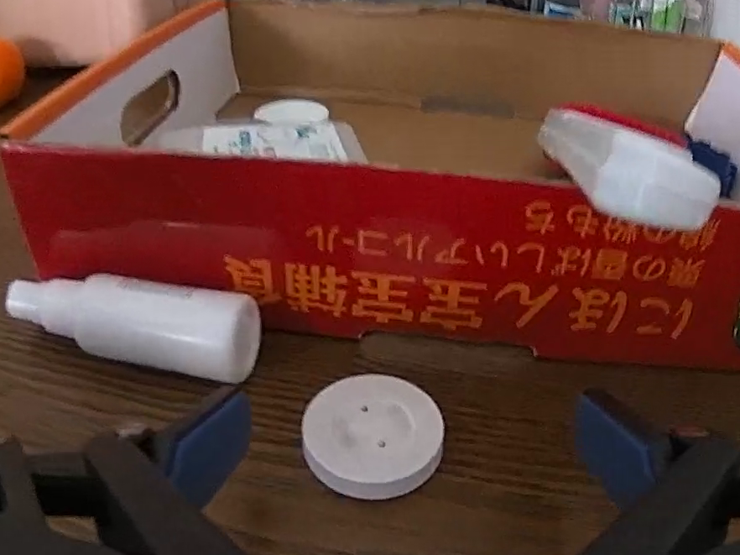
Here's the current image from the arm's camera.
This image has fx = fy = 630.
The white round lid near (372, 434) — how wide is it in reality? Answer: 4.0 cm
